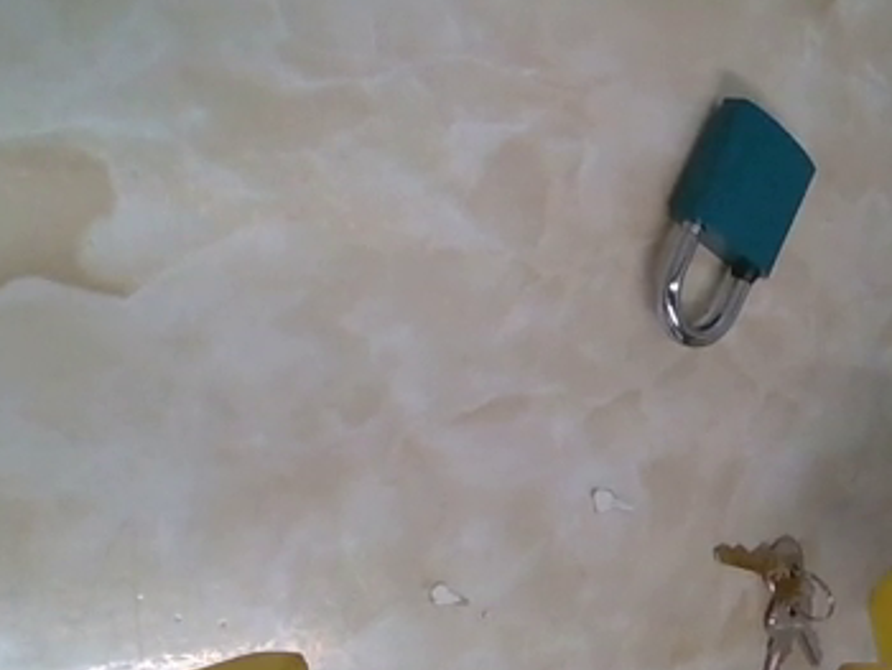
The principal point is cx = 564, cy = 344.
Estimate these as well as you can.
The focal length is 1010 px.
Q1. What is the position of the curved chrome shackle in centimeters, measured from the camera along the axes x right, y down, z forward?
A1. (4.3, -0.9, 27.7)

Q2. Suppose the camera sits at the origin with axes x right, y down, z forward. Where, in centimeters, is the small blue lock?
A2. (4.8, -4.5, 26.0)

